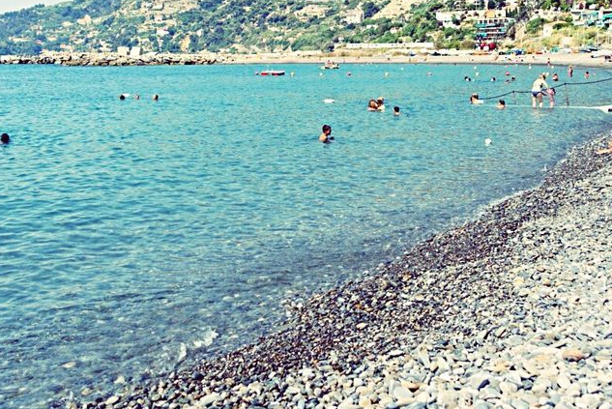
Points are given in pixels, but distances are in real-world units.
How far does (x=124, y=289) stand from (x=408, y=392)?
7216mm

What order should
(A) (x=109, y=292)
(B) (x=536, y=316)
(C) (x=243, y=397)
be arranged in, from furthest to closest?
(A) (x=109, y=292), (B) (x=536, y=316), (C) (x=243, y=397)

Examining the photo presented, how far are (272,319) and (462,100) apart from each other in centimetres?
5095

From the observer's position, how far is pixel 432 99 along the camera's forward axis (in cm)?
6193

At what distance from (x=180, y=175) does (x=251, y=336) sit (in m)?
16.0

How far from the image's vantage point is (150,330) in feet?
37.8

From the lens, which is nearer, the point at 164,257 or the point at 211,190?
the point at 164,257

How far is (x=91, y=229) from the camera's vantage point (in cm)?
1801

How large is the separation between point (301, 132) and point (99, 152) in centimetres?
1267

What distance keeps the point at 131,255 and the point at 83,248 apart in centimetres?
149

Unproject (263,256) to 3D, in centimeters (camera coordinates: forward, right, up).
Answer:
(1579, -103, -121)

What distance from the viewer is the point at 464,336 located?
995 centimetres

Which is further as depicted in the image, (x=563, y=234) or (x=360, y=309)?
(x=563, y=234)

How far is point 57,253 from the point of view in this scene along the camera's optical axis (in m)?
15.9

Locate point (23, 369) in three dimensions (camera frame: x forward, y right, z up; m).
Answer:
(9.97, -4.28, -2.50)

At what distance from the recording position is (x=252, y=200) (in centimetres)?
2166

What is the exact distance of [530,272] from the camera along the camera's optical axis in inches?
506

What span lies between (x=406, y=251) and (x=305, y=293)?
3.55m

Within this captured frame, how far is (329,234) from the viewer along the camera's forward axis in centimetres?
1770

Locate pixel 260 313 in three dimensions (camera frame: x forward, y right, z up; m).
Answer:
(12.35, -0.85, -1.97)

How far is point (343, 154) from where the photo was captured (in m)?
31.5

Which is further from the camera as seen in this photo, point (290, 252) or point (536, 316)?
point (290, 252)

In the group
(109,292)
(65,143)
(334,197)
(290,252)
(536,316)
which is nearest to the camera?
(536,316)
